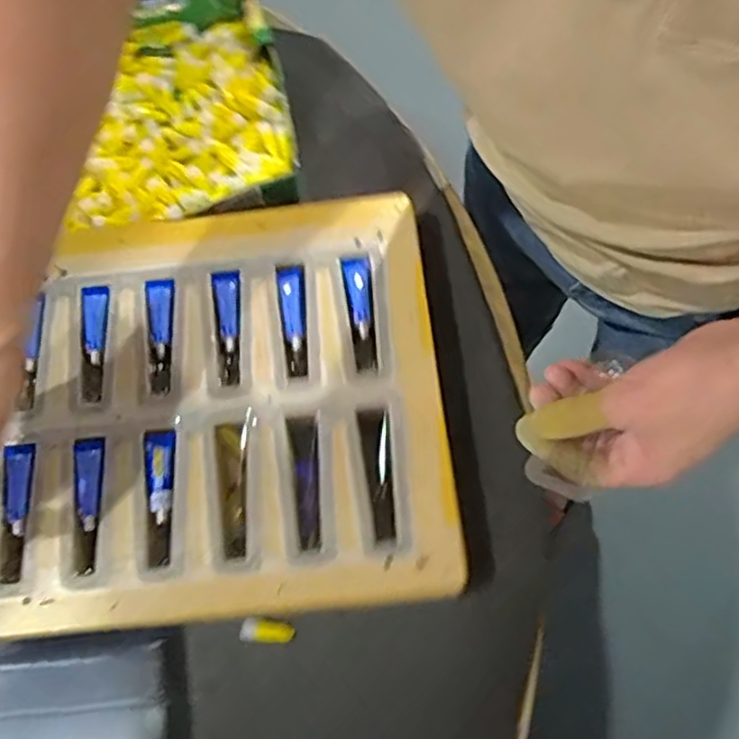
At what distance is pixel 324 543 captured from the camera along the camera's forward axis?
1.460 feet

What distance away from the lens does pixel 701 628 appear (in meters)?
1.150

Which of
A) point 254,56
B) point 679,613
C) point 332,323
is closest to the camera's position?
point 332,323

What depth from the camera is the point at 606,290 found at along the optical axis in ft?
1.647

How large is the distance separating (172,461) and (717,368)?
33.4 centimetres

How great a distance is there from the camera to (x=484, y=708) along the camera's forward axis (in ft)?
1.446

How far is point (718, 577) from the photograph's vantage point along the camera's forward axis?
1183 mm

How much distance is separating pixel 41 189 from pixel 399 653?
1.161ft

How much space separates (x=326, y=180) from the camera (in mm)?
577

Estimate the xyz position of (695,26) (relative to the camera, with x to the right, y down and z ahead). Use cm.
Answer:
(11.0, -11.6, 24.0)

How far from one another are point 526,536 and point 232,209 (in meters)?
0.329

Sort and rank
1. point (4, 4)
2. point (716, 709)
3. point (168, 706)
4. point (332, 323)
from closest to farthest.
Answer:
point (4, 4), point (168, 706), point (332, 323), point (716, 709)

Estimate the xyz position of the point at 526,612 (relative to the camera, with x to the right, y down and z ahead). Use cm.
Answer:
(10.3, 15.9, 45.5)

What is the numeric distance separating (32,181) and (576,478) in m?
0.335

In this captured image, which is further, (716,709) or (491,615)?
(716,709)

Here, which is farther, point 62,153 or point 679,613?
point 679,613

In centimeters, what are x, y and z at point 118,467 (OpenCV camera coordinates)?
(-17.0, 6.6, 46.5)

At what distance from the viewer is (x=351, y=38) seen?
648mm

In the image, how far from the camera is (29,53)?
0.323 metres

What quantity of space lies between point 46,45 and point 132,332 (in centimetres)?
21.9

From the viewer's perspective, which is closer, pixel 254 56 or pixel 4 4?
pixel 4 4

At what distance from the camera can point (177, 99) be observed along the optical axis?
617 mm

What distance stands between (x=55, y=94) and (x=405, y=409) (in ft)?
0.913
